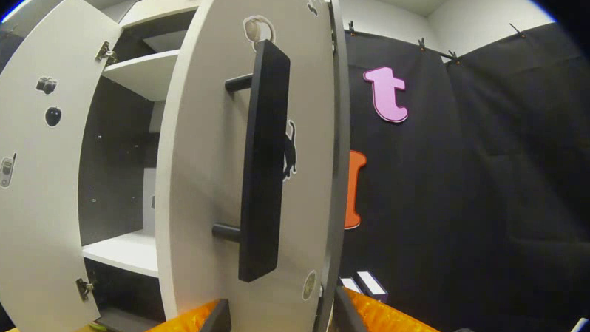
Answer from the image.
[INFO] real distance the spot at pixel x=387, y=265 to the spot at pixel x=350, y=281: 32.0cm
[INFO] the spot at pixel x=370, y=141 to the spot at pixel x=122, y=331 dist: 99.1cm
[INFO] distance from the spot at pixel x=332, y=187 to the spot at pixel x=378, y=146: 57.2cm
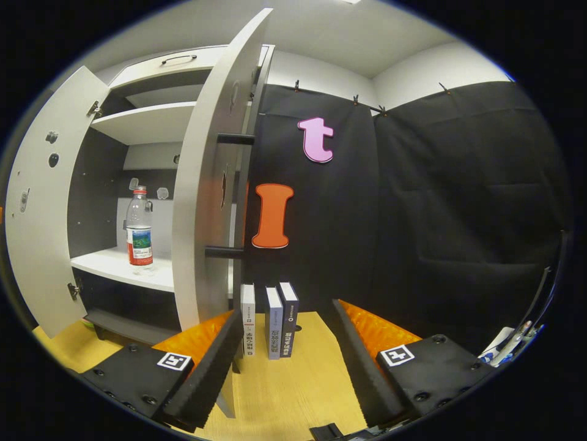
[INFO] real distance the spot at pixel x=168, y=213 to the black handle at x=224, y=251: 56.7cm
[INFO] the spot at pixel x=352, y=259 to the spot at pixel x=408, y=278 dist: 30.3cm
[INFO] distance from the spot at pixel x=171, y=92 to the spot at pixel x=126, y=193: 43.0cm
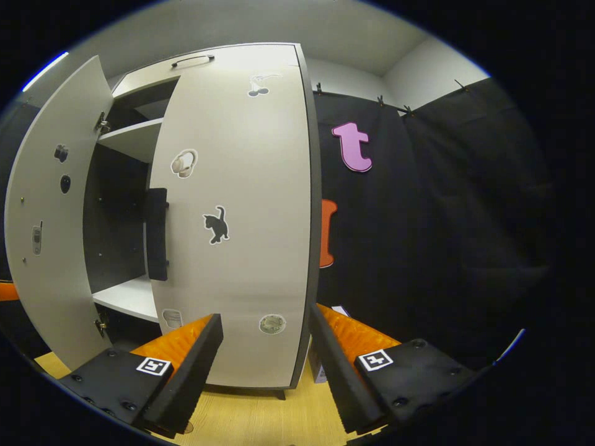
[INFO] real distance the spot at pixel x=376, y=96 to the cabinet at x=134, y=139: 131.6cm
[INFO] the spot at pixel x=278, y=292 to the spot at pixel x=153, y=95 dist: 63.7cm
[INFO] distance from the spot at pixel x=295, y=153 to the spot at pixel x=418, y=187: 88.2cm
